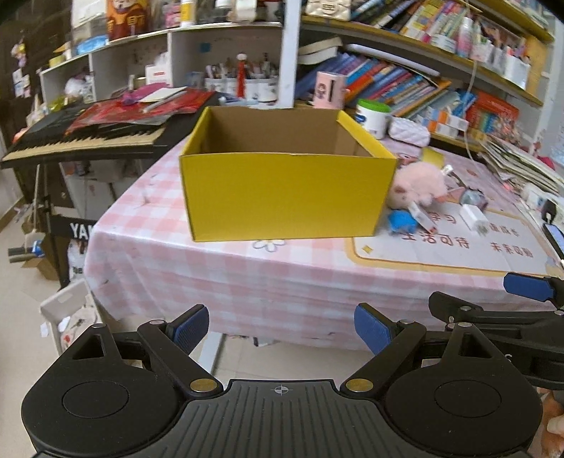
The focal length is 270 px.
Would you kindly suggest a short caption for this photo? Cluttered craft table in a home workspace
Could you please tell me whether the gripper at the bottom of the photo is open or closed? The gripper at the bottom is open, with its two fingers apart.
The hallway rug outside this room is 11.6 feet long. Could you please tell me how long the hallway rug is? The hallway rug is 11.6 feet long.
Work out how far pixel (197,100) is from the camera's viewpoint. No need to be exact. approx. 0.66 metres
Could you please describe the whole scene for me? A yellow open box sits on a table with a pink checked cloth, among various small items. Shelves of books and stationery stand behind it, and an electronic keyboard is on the left. Black gripper fingers with blue tips are visible at the bottom, and part of another similar gripper is at the right.
